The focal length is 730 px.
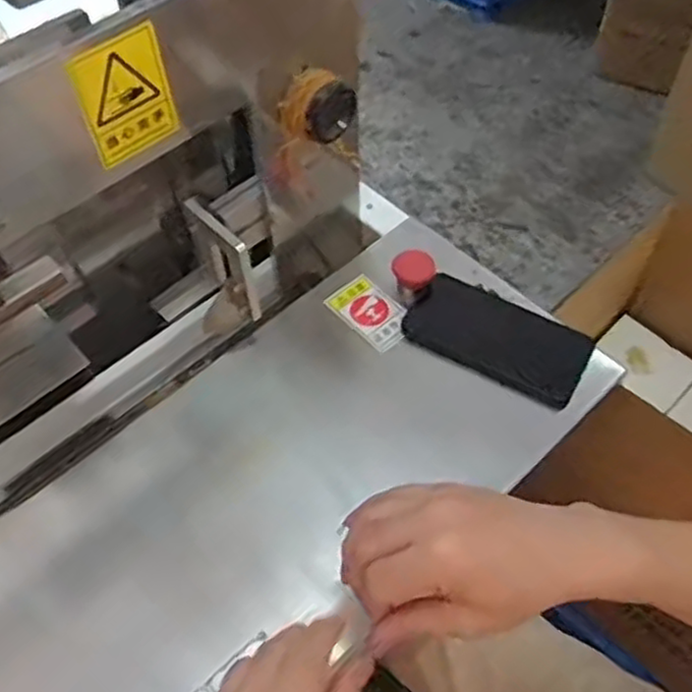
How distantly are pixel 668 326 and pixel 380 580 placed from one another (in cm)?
66.1

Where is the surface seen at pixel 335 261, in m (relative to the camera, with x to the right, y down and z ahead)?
(-0.013, -0.103, 0.881)

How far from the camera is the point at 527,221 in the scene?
1796mm

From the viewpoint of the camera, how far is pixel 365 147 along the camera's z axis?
1.85 m

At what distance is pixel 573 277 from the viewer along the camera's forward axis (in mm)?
1690

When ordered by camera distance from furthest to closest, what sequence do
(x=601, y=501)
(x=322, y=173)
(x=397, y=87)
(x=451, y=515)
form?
(x=397, y=87) > (x=322, y=173) > (x=601, y=501) > (x=451, y=515)

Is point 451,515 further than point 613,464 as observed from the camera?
No

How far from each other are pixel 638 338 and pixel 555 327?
1.132ft

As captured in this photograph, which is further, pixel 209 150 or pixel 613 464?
pixel 209 150

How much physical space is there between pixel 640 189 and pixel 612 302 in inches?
40.28

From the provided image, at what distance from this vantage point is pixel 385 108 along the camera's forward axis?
6.478 ft

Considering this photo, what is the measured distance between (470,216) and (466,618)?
57.24 inches

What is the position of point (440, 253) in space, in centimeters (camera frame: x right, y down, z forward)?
(9.0, -8.8, 69.7)

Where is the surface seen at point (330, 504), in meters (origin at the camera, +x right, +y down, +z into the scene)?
(-0.012, 0.123, 0.563)

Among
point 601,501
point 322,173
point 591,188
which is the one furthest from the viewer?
point 591,188

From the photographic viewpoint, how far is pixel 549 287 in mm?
1705

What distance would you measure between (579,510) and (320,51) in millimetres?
956

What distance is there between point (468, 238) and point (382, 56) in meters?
0.78

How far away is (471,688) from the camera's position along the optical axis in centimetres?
67.4

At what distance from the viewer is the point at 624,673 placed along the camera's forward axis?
68.8cm

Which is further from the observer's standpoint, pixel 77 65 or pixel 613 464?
pixel 613 464

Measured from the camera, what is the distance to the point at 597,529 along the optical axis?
1.334ft

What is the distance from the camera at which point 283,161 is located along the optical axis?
2.262 feet
